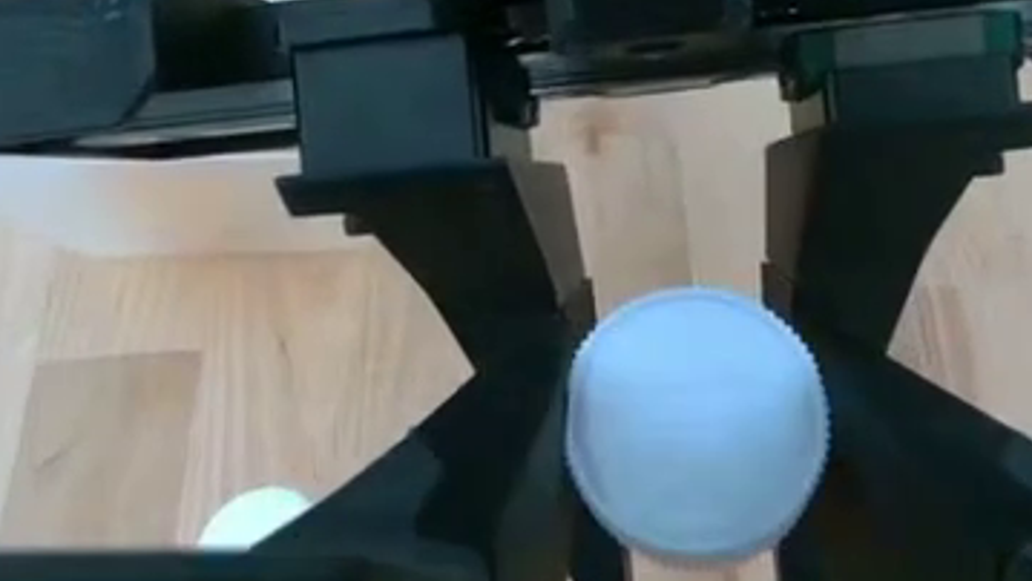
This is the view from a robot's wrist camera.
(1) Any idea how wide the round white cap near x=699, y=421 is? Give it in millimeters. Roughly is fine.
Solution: I'd put it at 23 millimetres.
